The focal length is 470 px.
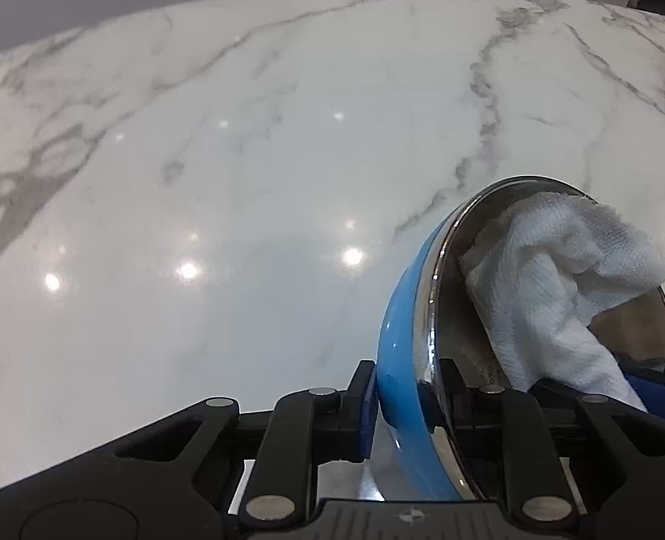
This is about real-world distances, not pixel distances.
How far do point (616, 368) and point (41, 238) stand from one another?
32.3cm

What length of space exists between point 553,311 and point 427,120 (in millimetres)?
198

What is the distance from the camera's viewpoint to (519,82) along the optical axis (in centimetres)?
33.7

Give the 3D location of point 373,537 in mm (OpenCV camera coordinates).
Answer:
(4, 36, 56)

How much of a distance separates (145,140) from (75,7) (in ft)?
4.259

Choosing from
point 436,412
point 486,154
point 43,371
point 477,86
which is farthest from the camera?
point 477,86

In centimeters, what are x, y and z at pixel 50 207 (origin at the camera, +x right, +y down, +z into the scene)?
(-19.7, -4.1, 28.1)

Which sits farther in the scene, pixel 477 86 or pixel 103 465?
pixel 477 86

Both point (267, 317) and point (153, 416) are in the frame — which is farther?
point (267, 317)

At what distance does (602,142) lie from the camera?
29.8 centimetres

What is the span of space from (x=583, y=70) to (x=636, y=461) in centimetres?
40.2

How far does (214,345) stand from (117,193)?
0.435 feet

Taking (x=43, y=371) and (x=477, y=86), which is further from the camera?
(x=477, y=86)

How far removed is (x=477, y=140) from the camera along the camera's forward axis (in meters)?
0.297

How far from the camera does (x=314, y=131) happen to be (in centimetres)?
30.6

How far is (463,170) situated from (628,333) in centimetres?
15.2

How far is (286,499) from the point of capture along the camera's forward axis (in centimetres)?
6.5

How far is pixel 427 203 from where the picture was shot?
10.56 inches

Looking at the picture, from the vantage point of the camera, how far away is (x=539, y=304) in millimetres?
153

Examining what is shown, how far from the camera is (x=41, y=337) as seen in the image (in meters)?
0.229

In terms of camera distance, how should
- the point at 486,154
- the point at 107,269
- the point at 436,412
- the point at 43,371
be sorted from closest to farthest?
the point at 436,412, the point at 43,371, the point at 107,269, the point at 486,154

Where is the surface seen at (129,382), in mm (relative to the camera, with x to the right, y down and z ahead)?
(-102, 55, 214)

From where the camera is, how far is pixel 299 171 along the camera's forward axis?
0.936 ft
